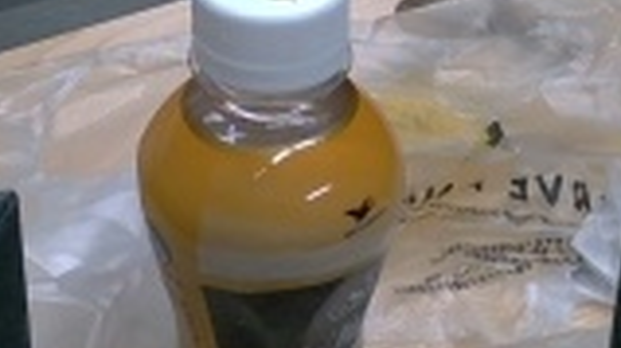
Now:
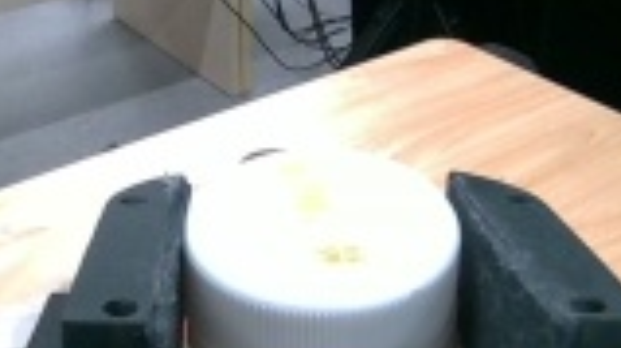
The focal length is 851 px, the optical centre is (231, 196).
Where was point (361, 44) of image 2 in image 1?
out of view
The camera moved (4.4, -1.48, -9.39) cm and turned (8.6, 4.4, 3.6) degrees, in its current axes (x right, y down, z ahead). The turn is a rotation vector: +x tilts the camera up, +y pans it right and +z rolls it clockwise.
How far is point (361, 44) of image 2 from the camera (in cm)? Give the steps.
In image 1: out of view, so can't triangulate
Depth by eye ≈ 165.7 cm
